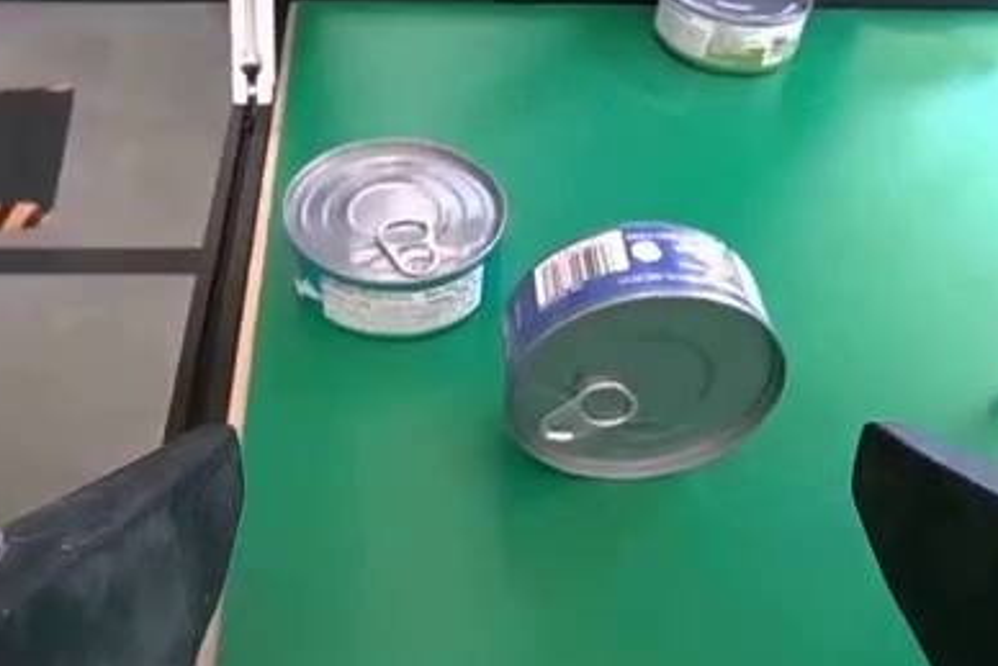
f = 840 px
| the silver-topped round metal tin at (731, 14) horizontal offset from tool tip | Right by 12 centimeters |
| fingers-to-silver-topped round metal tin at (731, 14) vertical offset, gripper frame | Up by 6 centimeters |
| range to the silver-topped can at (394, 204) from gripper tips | 23 centimeters |
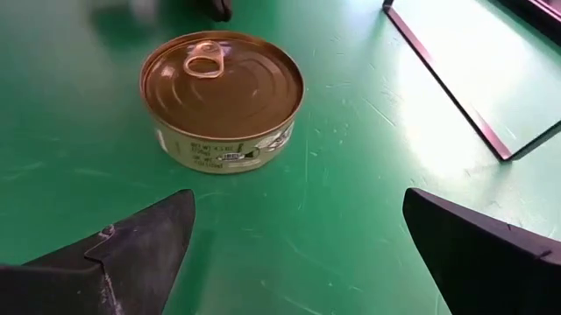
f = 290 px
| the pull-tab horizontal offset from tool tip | Left by 5 centimeters |
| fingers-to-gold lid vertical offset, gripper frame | Up by 4 centimeters |
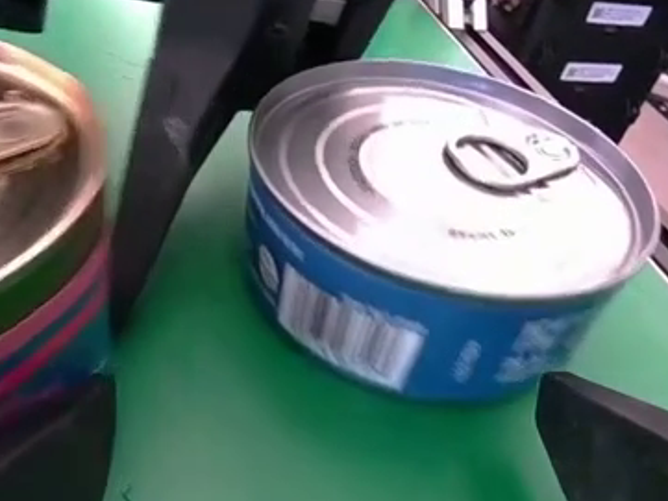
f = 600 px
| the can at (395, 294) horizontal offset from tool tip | Right by 1 centimeter |
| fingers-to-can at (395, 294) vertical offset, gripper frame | Up by 2 centimeters |
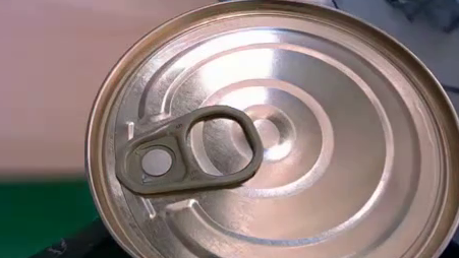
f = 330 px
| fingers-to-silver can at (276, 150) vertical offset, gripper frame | Up by 3 centimeters |
